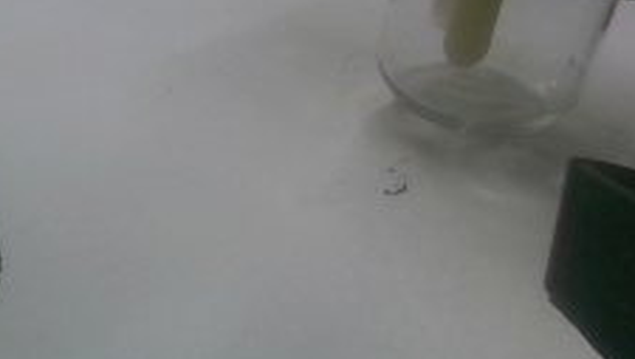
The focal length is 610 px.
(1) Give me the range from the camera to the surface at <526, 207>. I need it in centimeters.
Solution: 27.3
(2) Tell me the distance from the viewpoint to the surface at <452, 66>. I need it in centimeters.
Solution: 25.0
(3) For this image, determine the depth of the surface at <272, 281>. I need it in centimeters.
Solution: 20.9
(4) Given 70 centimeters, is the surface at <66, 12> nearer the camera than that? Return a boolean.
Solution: True
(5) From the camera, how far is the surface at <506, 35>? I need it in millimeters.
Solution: 240
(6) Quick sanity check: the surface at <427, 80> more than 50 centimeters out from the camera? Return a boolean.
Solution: False
